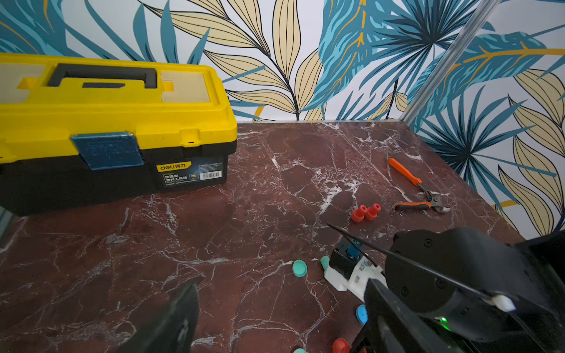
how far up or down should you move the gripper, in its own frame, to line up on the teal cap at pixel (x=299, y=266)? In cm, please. It's 21.6 centimetres down.
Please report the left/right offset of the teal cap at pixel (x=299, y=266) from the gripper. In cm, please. 3.1 centimetres right, roughly.
